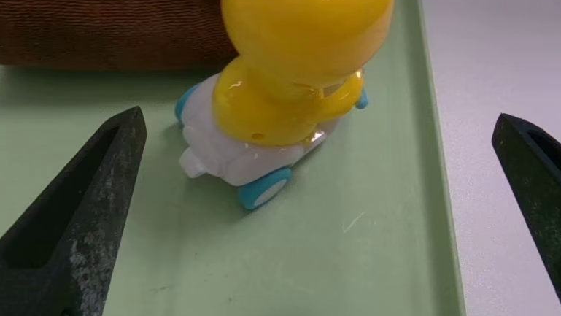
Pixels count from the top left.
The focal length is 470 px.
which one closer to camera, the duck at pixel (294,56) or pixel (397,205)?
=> duck at pixel (294,56)
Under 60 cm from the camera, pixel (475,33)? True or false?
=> true
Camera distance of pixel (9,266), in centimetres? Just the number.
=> 7.5
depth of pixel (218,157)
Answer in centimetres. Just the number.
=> 18.6
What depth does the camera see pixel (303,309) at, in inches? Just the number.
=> 7.7
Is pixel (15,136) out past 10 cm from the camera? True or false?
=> true
